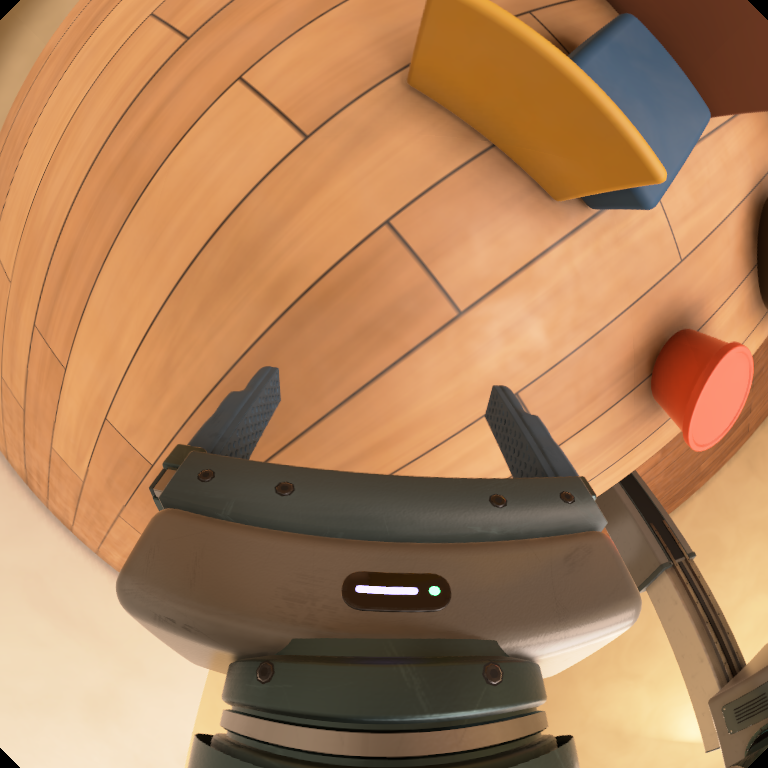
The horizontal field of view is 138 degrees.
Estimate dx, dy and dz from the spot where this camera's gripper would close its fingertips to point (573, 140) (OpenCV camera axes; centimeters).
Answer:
(9.0, -12.1, -6.2)

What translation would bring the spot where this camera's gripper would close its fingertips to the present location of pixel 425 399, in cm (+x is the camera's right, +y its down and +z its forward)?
(3.1, 0.7, 7.8)

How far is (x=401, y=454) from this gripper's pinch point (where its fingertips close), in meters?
0.118

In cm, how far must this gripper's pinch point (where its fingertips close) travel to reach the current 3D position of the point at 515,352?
11.7

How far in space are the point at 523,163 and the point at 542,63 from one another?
8.9 centimetres

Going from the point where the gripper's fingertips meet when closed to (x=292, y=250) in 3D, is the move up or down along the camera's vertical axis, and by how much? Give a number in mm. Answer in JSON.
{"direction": "up", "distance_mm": 93}

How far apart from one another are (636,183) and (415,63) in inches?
5.17

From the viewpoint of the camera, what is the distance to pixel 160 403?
250 millimetres

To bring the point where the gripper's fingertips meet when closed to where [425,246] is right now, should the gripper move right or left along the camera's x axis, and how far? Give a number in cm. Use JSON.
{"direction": "right", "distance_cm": 2.6}

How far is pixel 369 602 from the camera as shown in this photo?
44 mm

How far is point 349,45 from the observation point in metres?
0.124

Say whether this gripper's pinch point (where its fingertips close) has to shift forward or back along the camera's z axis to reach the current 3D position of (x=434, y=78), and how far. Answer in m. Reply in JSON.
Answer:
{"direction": "back", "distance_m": 0.046}

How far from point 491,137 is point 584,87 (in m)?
0.090

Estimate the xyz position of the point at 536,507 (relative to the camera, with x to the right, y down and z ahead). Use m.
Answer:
(0.037, 0.030, 0.068)

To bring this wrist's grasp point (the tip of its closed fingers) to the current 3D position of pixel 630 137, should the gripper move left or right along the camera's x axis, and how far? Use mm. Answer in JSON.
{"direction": "right", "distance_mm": 100}

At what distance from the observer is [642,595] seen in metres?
1.495

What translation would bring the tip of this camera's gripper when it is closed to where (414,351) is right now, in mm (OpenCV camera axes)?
(21, -28, 61)

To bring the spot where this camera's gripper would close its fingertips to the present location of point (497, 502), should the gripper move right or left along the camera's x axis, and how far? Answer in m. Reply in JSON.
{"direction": "right", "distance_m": 0.026}

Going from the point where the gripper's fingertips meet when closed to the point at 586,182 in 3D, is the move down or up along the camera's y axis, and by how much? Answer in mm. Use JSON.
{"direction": "up", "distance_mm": 115}

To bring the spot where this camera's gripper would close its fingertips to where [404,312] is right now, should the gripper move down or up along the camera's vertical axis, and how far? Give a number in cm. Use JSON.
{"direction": "up", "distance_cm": 5.3}
